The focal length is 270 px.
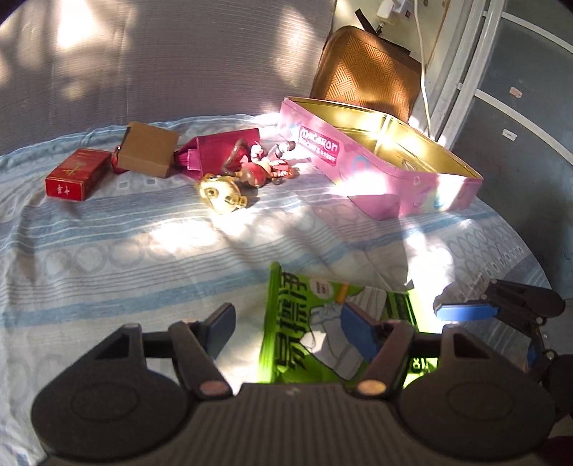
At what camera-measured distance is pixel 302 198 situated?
30.5 cm

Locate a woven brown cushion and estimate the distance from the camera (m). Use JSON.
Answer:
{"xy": [369, 72], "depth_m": 0.483}

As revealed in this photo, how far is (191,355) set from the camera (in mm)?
70

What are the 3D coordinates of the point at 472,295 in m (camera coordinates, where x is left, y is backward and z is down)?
(-0.207, -0.252, 0.059)

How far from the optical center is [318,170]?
0.38 m

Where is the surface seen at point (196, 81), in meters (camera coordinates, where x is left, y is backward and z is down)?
(0.159, -0.362, -0.271)

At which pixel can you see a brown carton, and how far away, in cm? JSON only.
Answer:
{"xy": [149, 154], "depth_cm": 26.2}

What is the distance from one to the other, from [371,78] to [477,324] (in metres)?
0.54

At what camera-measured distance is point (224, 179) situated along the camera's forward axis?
9.70 inches

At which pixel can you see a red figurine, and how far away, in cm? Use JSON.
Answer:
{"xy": [261, 167], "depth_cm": 30.5}

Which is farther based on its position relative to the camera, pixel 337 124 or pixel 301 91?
pixel 337 124

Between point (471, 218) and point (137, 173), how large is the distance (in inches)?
21.00

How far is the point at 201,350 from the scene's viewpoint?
0.246 feet

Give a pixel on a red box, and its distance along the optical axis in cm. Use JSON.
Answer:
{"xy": [77, 174], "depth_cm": 21.2}

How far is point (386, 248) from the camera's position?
27.3 centimetres

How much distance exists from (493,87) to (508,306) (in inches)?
25.37

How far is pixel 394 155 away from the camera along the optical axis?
22.56 inches

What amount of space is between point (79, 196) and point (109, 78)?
21.9 centimetres

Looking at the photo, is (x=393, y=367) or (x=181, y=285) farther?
(x=181, y=285)

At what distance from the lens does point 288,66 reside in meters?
0.42

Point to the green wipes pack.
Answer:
[322,323]

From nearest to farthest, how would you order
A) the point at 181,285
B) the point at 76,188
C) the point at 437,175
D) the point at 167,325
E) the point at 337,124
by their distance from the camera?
the point at 167,325 < the point at 181,285 < the point at 76,188 < the point at 437,175 < the point at 337,124

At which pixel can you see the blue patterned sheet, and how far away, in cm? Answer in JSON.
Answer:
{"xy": [107, 258], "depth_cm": 17.8}
